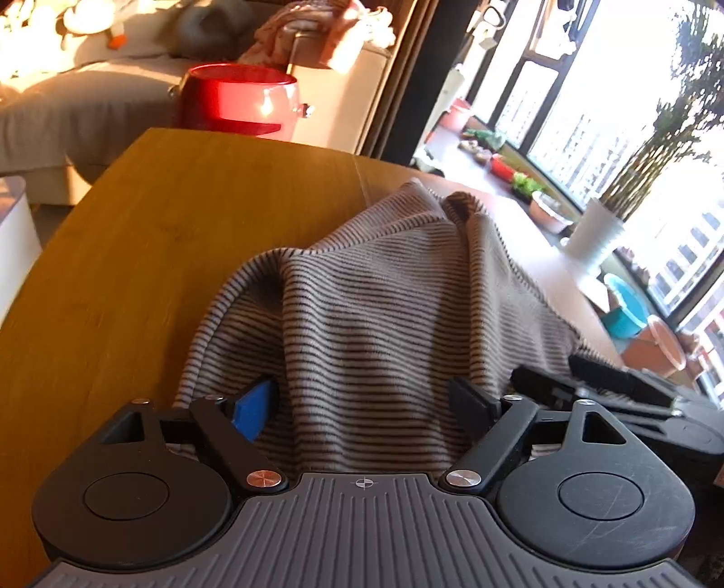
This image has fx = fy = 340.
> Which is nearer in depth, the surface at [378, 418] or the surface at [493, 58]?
surface at [378, 418]
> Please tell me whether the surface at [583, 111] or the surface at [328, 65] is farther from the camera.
surface at [583, 111]
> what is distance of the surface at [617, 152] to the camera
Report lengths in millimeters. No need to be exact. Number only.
1706
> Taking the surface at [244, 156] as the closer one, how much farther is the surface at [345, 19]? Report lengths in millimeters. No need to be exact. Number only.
266
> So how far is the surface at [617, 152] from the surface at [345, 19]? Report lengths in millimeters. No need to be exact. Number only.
2194
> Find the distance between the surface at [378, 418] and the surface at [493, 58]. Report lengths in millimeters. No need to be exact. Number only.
4199
